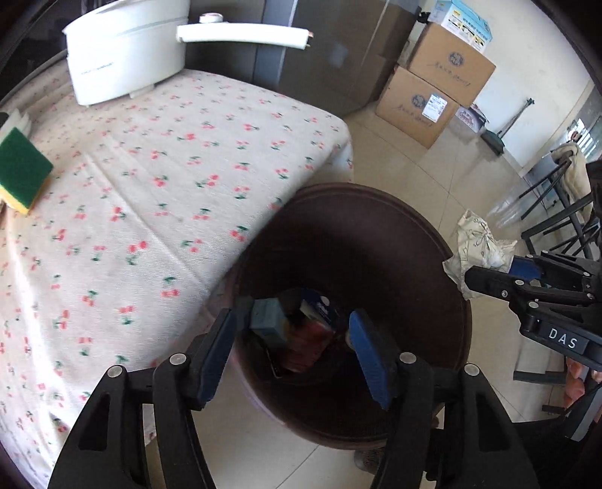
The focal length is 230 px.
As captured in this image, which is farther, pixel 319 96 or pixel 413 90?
pixel 413 90

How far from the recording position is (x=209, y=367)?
71mm

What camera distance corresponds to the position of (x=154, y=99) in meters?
0.23

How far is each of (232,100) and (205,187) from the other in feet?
0.54

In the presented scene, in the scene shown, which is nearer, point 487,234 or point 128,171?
point 487,234

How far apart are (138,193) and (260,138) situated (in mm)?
123

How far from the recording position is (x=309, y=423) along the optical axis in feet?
0.42

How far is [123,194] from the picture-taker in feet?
0.47

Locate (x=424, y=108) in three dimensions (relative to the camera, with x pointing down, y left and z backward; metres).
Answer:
(-0.655, -0.586, -0.770)

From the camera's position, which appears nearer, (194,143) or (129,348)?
(129,348)

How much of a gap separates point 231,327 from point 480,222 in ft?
0.63

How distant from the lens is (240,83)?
27.3cm

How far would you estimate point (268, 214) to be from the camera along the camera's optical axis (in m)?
0.17

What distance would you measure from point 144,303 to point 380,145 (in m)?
0.87

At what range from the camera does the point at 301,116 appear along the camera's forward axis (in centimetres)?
23.9

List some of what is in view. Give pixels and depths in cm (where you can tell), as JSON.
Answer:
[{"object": "dark brown round bin", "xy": [414, 276], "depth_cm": 27.9}, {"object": "crumpled printed paper ball", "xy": [478, 245], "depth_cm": 13.7}, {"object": "red milk-drink can", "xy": [308, 342]}, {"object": "green-yellow sponge", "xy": [22, 173]}, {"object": "table", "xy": [150, 196], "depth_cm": 14.8}, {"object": "white electric pot", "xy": [124, 49]}]

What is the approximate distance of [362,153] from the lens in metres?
0.69

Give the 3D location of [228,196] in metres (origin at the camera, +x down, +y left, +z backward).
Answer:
(-0.042, 0.048, -0.160)
